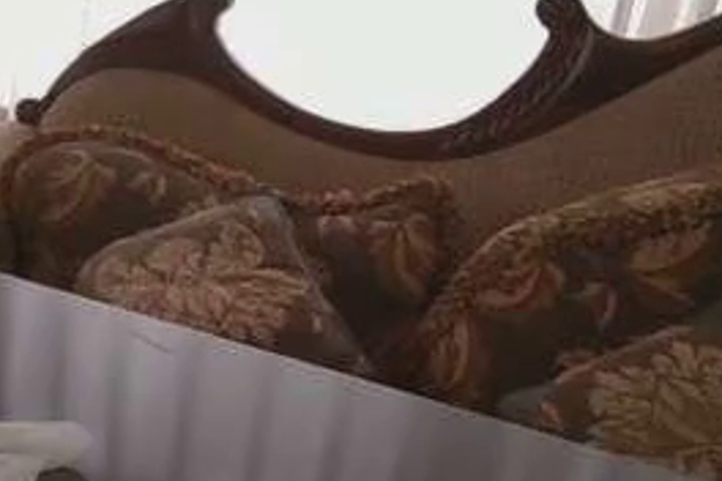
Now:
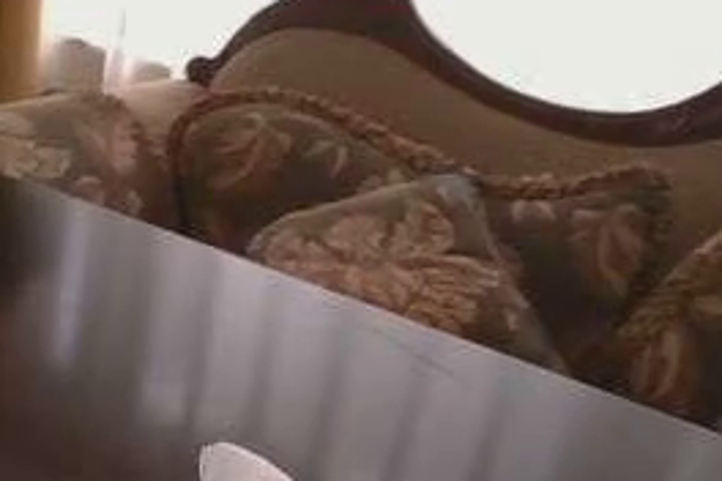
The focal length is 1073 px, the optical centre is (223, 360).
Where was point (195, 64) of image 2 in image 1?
[25, 105]
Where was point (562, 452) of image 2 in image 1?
[248, 404]
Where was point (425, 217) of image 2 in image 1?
[238, 236]
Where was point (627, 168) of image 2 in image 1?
[415, 181]
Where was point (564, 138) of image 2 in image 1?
[363, 157]
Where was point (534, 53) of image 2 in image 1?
[344, 79]
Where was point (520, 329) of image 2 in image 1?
[326, 331]
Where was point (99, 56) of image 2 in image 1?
out of view
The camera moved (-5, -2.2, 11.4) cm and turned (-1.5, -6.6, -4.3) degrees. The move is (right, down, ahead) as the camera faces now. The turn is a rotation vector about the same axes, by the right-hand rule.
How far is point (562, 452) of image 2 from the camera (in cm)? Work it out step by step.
In image 1: (248, 404)
Lens distortion: small
With the camera's turn undone = (248, 404) rotated by (1.5, 6.6, 4.3) degrees = (370, 383)
Parallax in x = 370 - 562 = -192 px
Pixels from centre = 370 - 223 = 147 px
Depth = (focal length * move right - pixels from centre * move ahead) / parallax = (1073 * (-5) - 147 * 11.4) / (-192) = (-5365 - 1675.8) / (-192) = -7040.8 / (-192) = 36.7 cm
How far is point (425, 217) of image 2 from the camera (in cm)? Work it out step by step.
In image 1: (238, 236)
Lens distortion: small
With the camera's turn undone = (238, 236) rotated by (1.5, 6.6, 4.3) degrees = (373, 212)
Parallax in x = 373 - 425 = -52 px
Pixels from centre = 373 - 223 = 150 px
Depth = (focal length * move right - pixels from centre * move ahead) / parallax = (1073 * (-5) - 150 * 11.4) / (-52) = (-5365 - 1710) / (-52) = -7075 / (-52) = 136.1 cm
